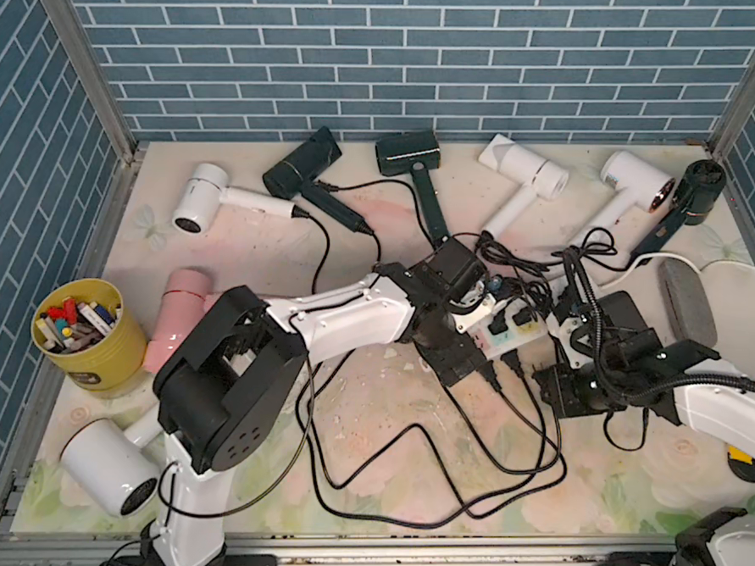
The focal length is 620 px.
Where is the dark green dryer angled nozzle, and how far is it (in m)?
(295, 174), 1.115 m
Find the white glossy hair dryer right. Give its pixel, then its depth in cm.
(633, 180), 112.5 cm
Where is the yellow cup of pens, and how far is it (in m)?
(86, 327), 0.876 m
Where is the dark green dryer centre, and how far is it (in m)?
(417, 152), 1.141 m
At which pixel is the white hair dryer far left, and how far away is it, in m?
(208, 188), 1.093 m
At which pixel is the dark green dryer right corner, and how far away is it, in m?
(693, 198), 1.068 m
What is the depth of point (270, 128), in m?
1.246
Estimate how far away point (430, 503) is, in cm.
81.9
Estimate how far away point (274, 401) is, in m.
0.507
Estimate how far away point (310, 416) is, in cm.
87.4
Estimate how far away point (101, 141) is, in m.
1.192
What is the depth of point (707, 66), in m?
1.130
